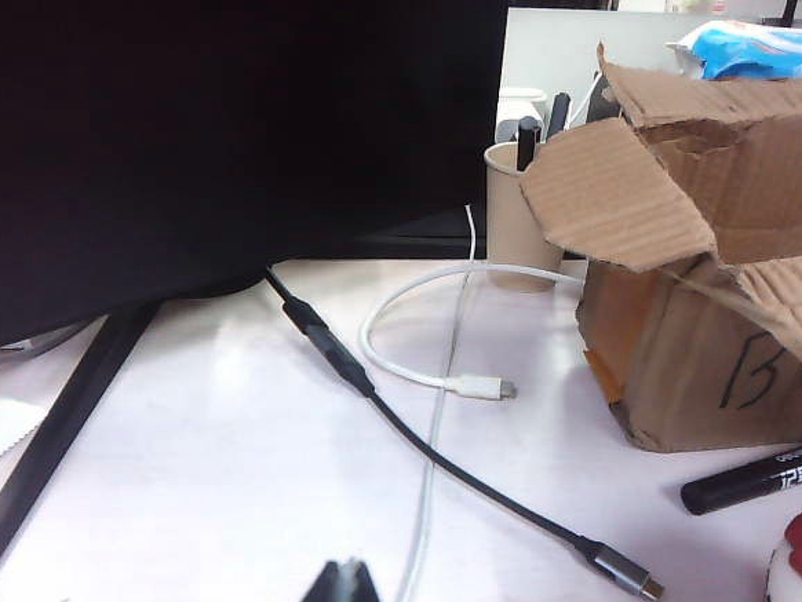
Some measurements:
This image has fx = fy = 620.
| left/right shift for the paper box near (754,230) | Right 0.198 meters. |
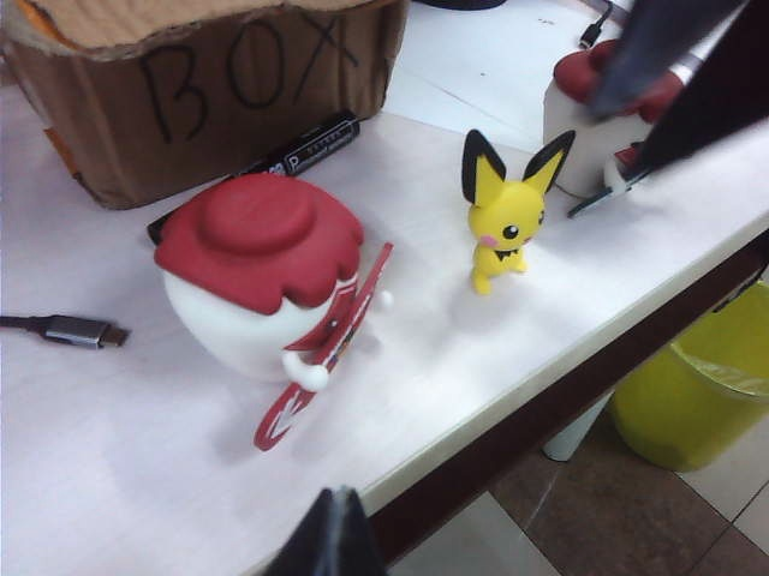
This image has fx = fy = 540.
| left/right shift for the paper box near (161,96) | Left 0.100 meters. |
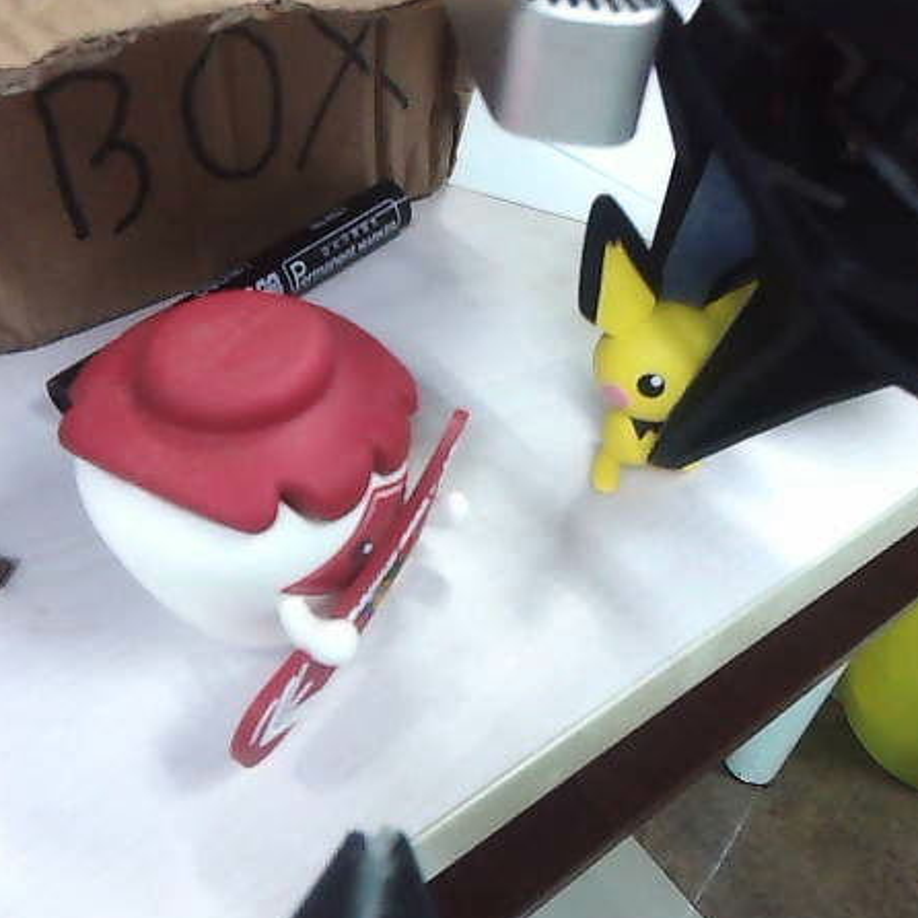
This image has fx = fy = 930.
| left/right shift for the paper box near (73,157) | Left 0.100 meters. |
